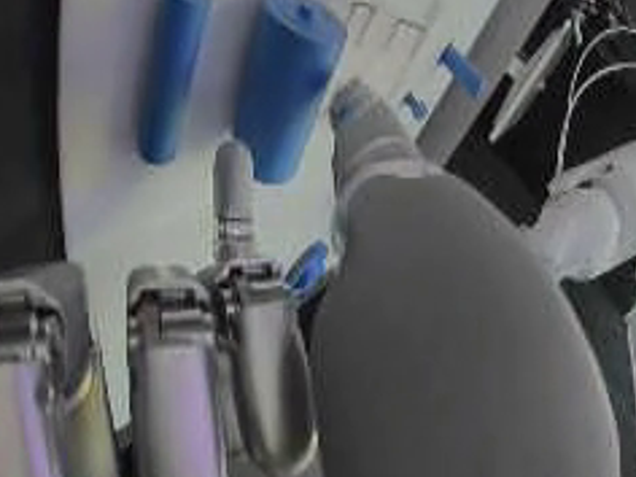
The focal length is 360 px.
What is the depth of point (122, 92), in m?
0.105
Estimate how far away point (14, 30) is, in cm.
6.9
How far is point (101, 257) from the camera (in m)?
0.142
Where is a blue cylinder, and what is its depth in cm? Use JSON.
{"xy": [297, 44], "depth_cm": 11.6}
